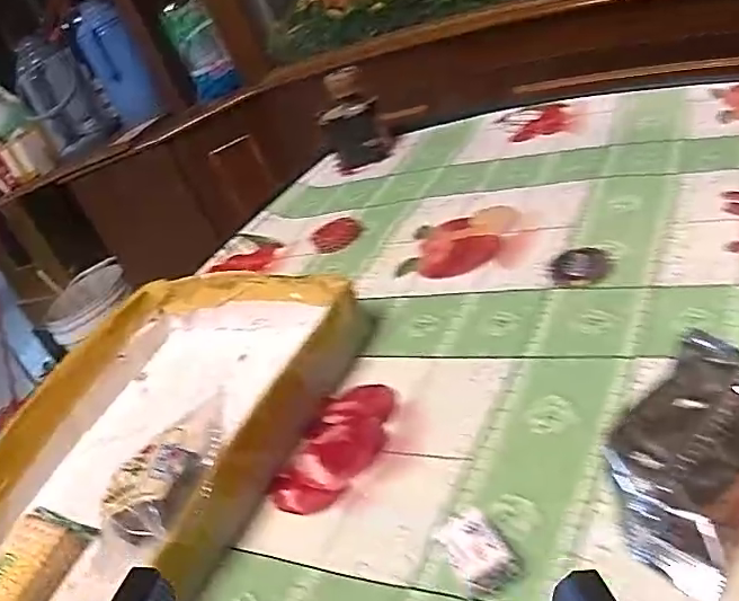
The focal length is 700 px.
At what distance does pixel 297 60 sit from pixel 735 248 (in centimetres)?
129.7

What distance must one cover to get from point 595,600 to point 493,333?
27.0 cm

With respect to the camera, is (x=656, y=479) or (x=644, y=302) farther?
(x=644, y=302)

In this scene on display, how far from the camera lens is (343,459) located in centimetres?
32.6

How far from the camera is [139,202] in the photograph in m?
1.67

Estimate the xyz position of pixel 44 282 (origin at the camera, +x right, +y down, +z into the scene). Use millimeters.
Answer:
(-1105, -88, 2193)

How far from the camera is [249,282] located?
17.52 inches

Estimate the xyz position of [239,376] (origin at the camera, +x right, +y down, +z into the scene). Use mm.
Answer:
(-80, 46, 422)

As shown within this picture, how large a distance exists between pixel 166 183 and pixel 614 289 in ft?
4.59

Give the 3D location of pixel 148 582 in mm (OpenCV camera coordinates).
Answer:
(-38, 47, 107)

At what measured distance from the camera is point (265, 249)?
588 mm

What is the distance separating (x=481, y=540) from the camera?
0.24 meters

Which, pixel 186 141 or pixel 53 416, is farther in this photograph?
pixel 186 141

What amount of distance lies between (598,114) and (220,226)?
1200mm

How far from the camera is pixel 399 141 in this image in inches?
27.41

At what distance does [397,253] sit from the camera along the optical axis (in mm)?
489

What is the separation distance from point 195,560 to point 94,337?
0.22 metres

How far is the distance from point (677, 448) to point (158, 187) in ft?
5.06

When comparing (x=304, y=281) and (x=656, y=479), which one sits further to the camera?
(x=304, y=281)

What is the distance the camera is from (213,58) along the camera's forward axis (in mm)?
1524

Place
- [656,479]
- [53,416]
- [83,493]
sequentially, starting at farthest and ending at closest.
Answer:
[53,416] > [83,493] > [656,479]

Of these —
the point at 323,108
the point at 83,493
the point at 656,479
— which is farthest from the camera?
the point at 323,108

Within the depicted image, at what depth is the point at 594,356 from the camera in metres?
0.32
